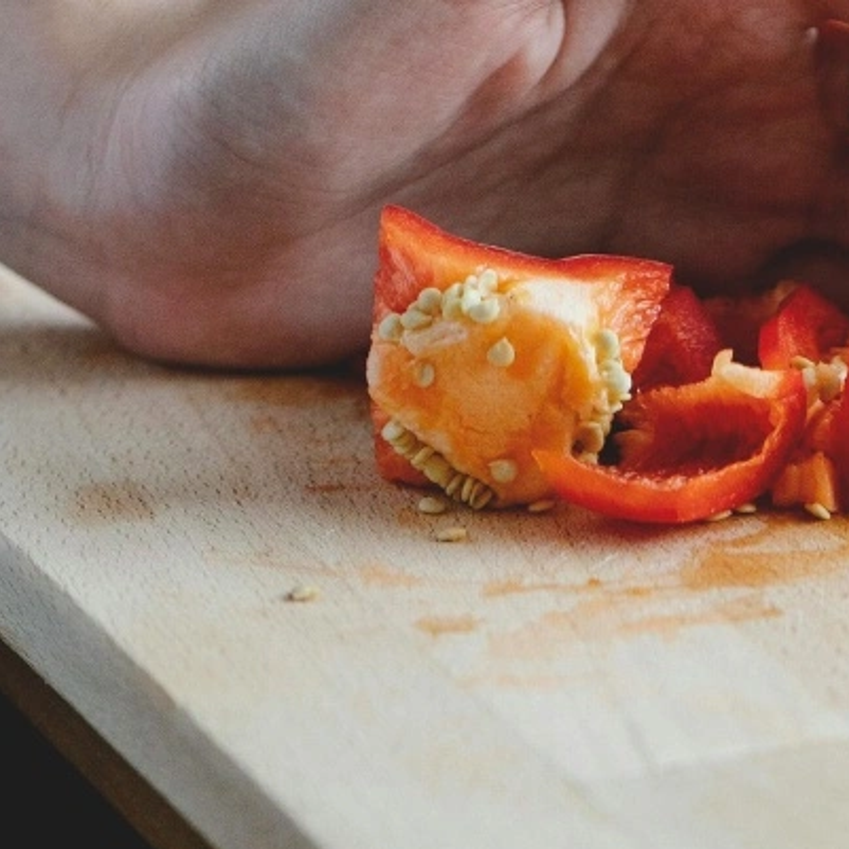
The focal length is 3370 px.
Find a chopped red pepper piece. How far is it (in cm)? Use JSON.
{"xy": [498, 356], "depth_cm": 52.5}
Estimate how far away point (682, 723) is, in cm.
46.6
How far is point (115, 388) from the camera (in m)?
0.577
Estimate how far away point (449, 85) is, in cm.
56.1
